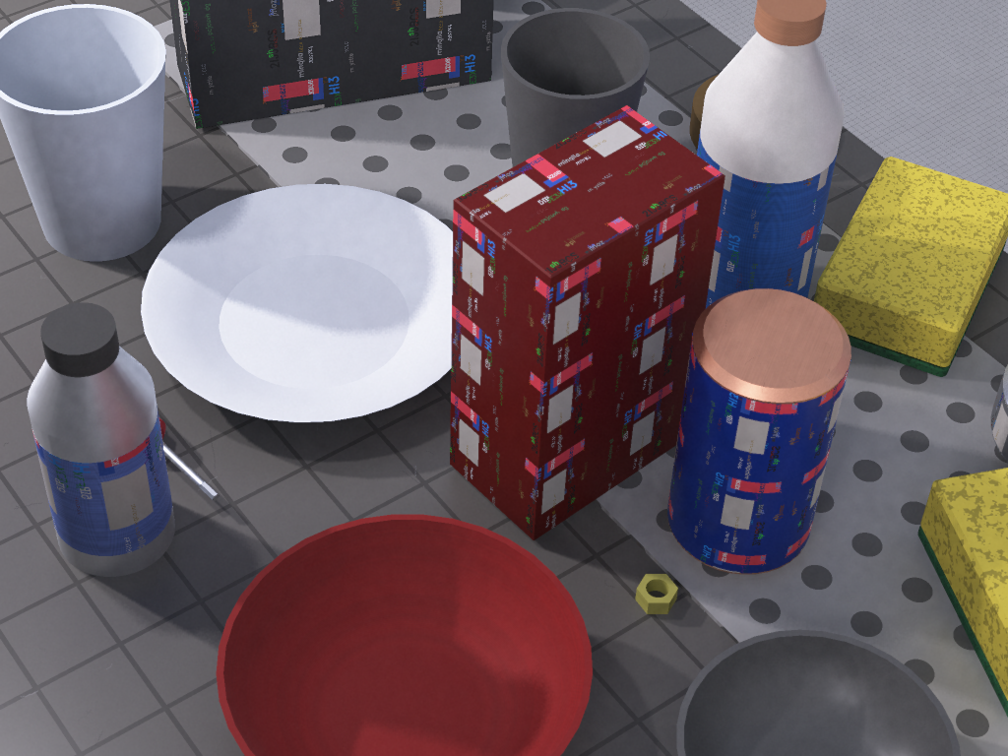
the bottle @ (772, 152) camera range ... 853 mm
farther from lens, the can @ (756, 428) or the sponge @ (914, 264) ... The sponge
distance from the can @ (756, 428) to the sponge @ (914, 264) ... 211 mm
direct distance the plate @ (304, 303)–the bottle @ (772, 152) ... 254 mm
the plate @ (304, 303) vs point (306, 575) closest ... Point (306, 575)
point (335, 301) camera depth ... 962 mm
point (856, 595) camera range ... 850 mm
